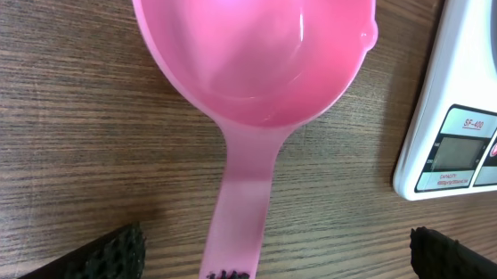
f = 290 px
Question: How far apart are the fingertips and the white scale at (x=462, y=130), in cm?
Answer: Approximately 13.6 cm.

